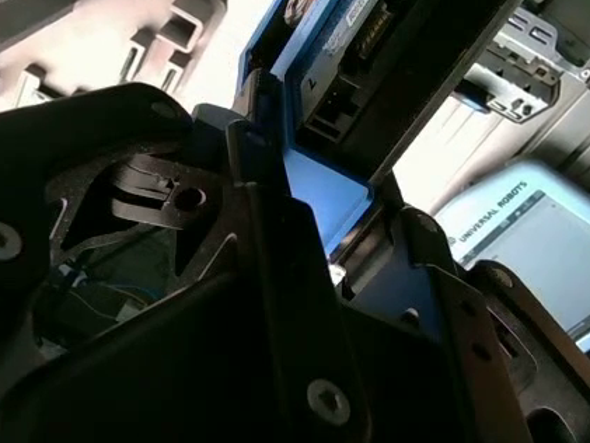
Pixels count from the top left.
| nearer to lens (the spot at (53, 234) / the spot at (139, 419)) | The spot at (139, 419) |
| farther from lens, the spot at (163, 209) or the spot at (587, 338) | The spot at (587, 338) |
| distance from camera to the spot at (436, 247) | 123 mm |
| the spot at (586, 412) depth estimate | 100 mm |
